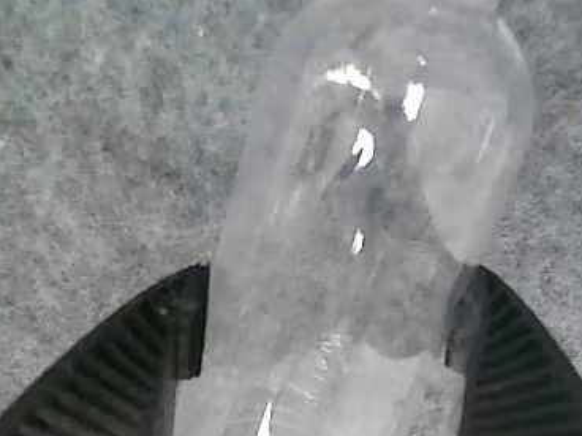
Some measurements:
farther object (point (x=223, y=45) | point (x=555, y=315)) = point (x=555, y=315)
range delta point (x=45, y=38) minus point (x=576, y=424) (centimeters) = 2.6
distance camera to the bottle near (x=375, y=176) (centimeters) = 12.5
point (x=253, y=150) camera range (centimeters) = 12.8
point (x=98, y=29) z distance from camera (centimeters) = 12.1
